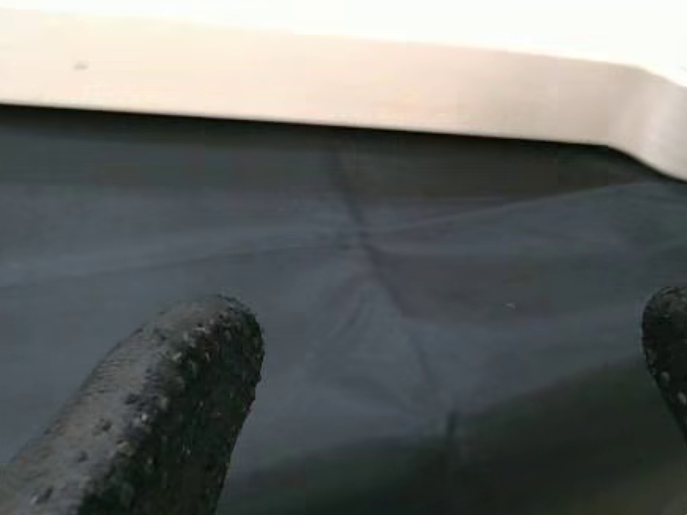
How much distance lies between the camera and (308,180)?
0.232 m

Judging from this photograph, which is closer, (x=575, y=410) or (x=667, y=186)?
(x=575, y=410)

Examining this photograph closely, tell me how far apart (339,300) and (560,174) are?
0.105 meters

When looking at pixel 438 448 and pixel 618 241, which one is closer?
pixel 438 448

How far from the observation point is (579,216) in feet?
0.742

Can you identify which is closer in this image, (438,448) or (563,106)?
(438,448)

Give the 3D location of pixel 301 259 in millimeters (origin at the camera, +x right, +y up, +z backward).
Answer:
(-13, -1, -209)

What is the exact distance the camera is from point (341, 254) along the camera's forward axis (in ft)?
0.688

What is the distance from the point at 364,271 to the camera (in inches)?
8.08

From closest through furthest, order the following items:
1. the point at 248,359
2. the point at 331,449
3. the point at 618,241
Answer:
the point at 248,359
the point at 331,449
the point at 618,241

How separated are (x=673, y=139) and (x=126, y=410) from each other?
23.6 cm

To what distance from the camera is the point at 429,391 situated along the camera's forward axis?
0.577 feet

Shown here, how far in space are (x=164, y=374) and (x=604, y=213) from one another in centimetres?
19.4

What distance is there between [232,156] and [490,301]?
108 mm

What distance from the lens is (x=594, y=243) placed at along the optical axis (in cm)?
21.7

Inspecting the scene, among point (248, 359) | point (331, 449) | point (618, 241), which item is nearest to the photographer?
point (248, 359)

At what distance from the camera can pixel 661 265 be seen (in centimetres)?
21.1

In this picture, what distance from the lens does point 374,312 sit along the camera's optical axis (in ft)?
0.638

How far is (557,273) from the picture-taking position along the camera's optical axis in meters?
0.207

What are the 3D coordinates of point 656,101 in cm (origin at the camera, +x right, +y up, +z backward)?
(12.0, 6.0, -23.5)

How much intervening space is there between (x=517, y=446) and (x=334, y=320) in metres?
0.063

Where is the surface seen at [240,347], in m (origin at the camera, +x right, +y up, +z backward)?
(-0.014, -0.013, -0.093)

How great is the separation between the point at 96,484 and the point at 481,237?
17.3 centimetres
